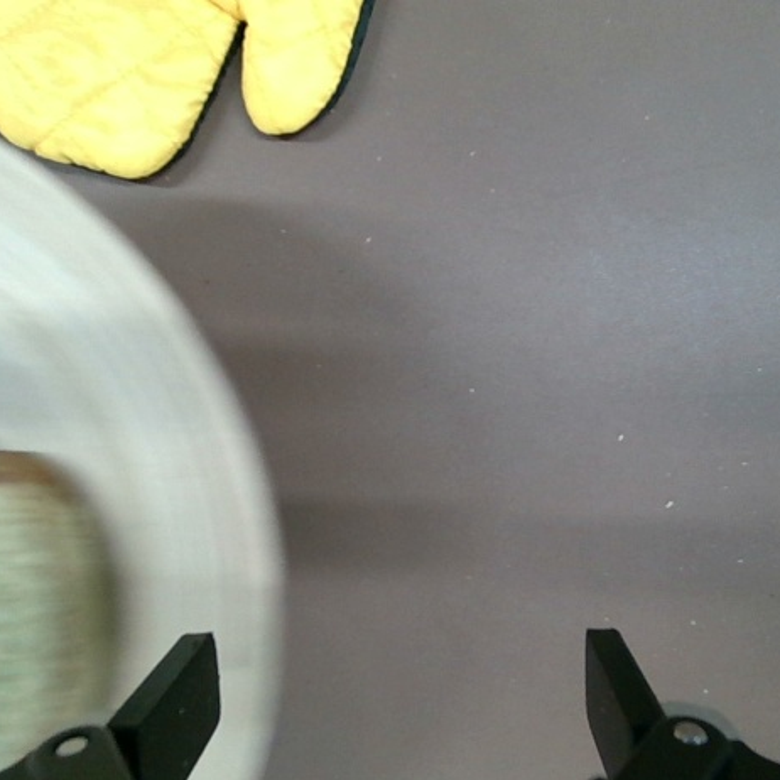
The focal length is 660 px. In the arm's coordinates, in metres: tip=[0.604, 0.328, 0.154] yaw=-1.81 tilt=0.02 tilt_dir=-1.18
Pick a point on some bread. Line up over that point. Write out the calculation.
Bread: at (7, 583)
Spot straight below the gripper: (414, 499)
Offset right in the picture ≈ -0.130 m
Offset up in the picture ≈ -0.001 m
Picture right, in the arm's axes = (cos(yaw), sin(yaw)) = (cos(-1.81), sin(-1.81)) = (-0.237, -0.972)
Picture up, in the arm's axes = (-sin(yaw), cos(yaw)) = (0.972, -0.237)
Move = offset right × picture right + offset up × picture up = -0.130 × (-0.237, -0.972) + (-0.001) × (0.972, -0.237) = (0.030, 0.127) m
New position = tip + move = (0.604, 0.328) + (0.030, 0.127) = (0.634, 0.455) m
Length of the move = √(0.030² + 0.127²) = 0.130 m
Lined up before moving (within 0.02 m)? 0.130 ≥ 0.02, so no
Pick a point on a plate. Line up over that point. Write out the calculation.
Plate: at (48, 345)
Spot straight below the gripper: (414, 499)
Offset right in the picture ≈ -0.128 m
Offset up in the picture ≈ 0.076 m
Picture right, in the arm's axes = (cos(yaw), sin(yaw)) = (cos(-1.81), sin(-1.81)) = (-0.237, -0.972)
Picture up, in the arm's axes = (-sin(yaw), cos(yaw)) = (0.972, -0.237)
Move = offset right × picture right + offset up × picture up = -0.128 × (-0.237, -0.972) + 0.076 × (0.972, -0.237) = (0.104, 0.106) m
New position = tip + move = (0.604, 0.328) + (0.104, 0.106) = (0.708, 0.434) m
Length of the move = √(0.104² + 0.106²) = 0.148 m
Lined up before moving (within 0.02 m)? 0.148 ≥ 0.02, so no
